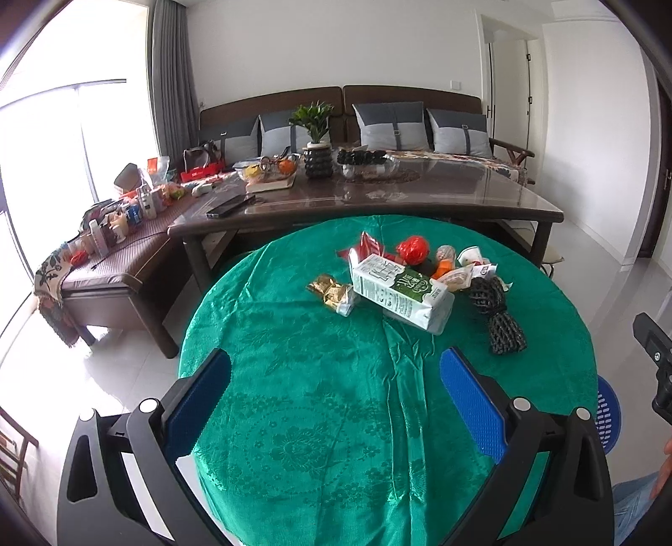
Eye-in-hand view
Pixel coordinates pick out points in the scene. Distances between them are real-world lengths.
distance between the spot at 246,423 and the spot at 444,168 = 115.6 centimetres
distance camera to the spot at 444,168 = 99.2 centimetres
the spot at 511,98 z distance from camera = 197.4 centimetres
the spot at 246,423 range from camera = 23.3 centimetres
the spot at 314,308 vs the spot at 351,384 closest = the spot at 351,384
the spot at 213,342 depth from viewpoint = 32.8 centimetres
